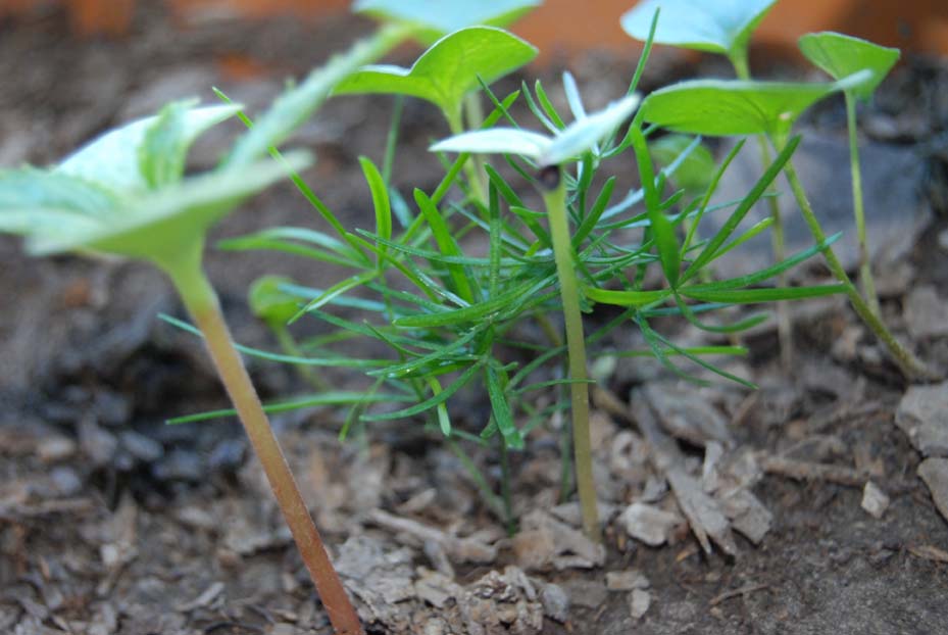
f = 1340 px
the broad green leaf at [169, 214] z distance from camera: 15 centimeters
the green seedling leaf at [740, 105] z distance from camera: 20 centimeters
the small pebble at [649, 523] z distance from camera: 24 centimeters
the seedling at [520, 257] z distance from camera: 22 centimeters
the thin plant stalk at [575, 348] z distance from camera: 21 centimeters
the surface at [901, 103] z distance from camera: 32 centimeters
